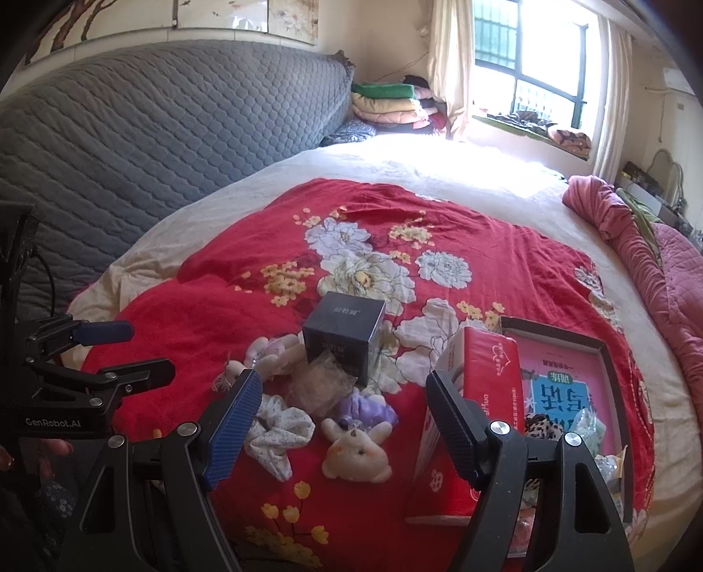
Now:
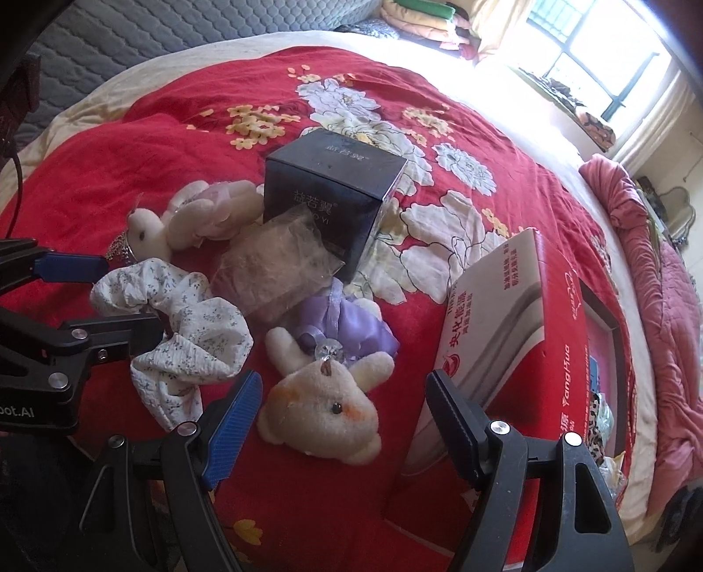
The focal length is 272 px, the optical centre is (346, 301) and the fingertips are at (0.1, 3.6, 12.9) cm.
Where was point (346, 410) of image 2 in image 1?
[366, 452]
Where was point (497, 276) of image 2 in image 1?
[445, 363]
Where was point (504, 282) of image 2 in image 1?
[448, 367]
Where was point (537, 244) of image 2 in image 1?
[465, 338]
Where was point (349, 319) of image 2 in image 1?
[364, 407]
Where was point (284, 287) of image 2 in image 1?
[326, 397]
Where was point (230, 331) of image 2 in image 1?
[303, 422]
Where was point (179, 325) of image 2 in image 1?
[274, 423]
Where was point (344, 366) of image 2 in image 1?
[364, 431]
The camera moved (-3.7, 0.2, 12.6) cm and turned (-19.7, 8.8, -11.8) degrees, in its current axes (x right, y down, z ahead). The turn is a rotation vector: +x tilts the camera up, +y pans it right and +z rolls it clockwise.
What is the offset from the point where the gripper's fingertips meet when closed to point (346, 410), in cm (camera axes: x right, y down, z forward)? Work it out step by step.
Match in image 1: (366, 452)
Lens distortion: too large to triangulate
Depth ≈ 11.5 cm
Right of the camera ≈ 0.0 cm
Down from the camera ≈ 4.9 cm
Offset = (right, down, depth) − fingertips = (0.0, 4.9, 11.5) − (0.1, 3.6, 12.9) = (-0.1, 1.3, -1.4) cm
If I closed now, would that point be between the fingertips? yes
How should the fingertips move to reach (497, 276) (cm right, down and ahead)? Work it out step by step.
Match in image 1: (445, 363)
Lens distortion: too large to triangulate
Depth ≈ 14.3 cm
Right of the camera ≈ 9.0 cm
Down from the camera ≈ -1.4 cm
Offset = (right, down, depth) − fingertips = (9.0, -1.4, 14.3) − (0.1, 3.6, 12.9) = (8.9, -5.0, 1.4) cm
If I closed now, would that point be between the fingertips? no
